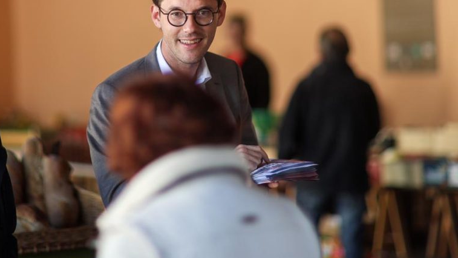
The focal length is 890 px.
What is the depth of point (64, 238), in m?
2.924
